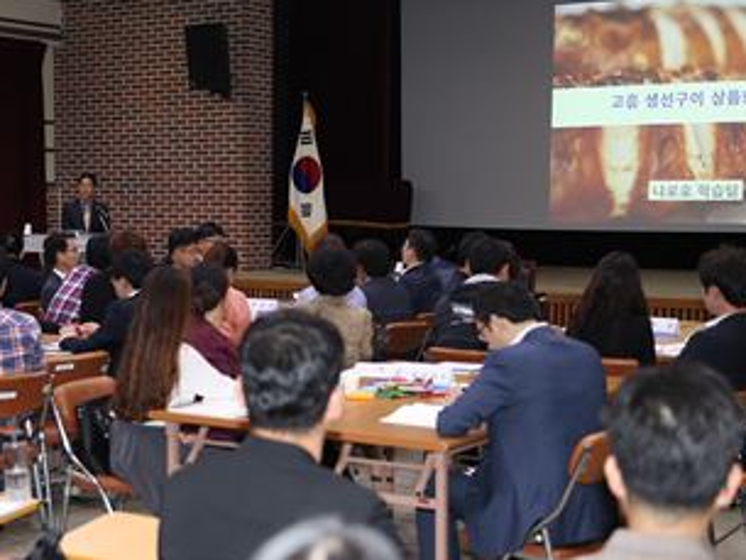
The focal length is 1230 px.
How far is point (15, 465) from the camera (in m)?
4.00
